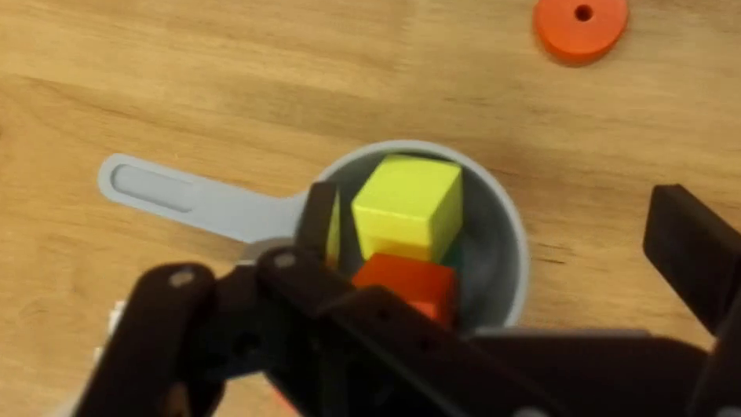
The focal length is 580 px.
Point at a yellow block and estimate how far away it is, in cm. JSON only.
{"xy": [403, 197], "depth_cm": 20.1}
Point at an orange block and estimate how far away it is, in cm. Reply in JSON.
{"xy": [407, 274], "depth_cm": 21.0}
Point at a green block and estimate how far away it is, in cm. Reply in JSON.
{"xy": [455, 256], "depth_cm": 23.1}
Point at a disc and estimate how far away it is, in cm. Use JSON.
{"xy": [580, 18], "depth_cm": 24.7}
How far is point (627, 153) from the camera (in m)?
0.25
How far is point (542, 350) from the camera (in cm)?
9.2
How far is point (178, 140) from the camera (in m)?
0.29
